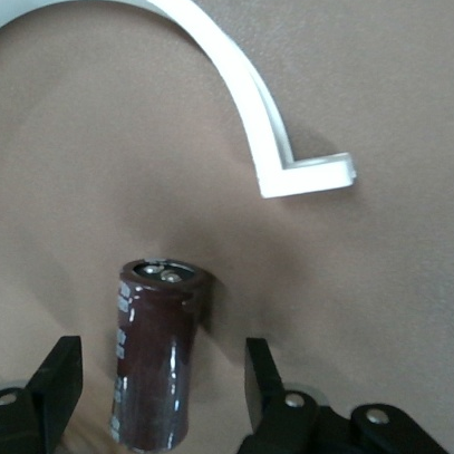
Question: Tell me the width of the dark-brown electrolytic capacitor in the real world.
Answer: 2.6 centimetres

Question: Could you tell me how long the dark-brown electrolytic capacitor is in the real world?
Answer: 6.6 centimetres

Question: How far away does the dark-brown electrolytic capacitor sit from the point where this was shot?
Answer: 13.9 centimetres

